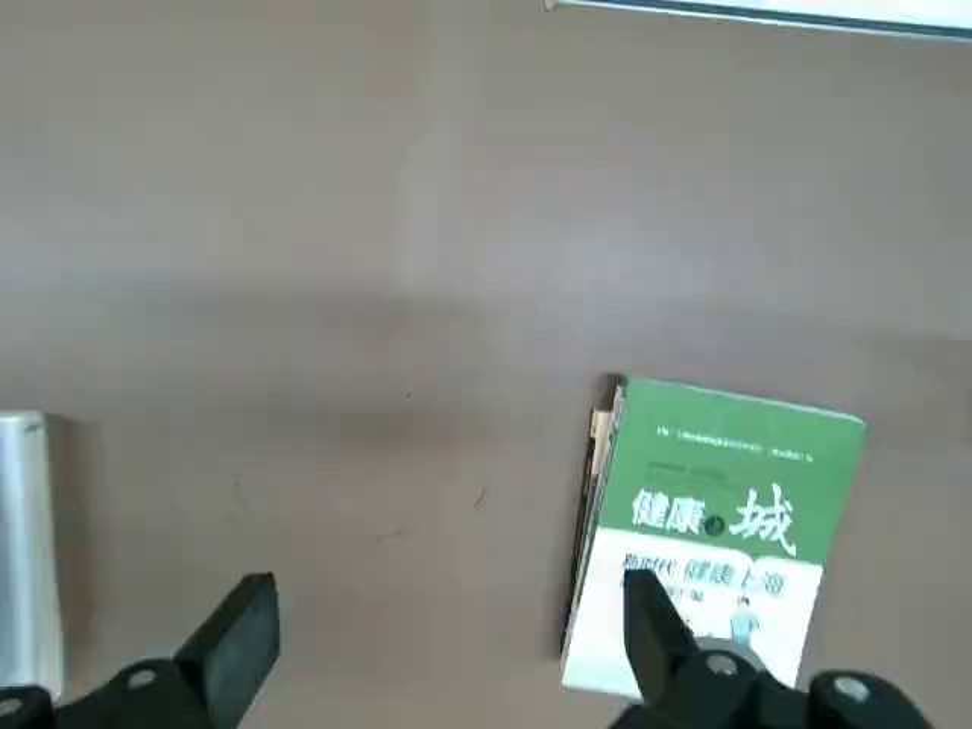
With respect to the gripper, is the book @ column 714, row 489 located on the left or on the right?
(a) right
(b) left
a

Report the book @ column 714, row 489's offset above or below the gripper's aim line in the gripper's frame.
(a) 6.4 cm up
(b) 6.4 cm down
b

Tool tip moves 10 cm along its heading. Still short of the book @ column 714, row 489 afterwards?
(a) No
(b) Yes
b

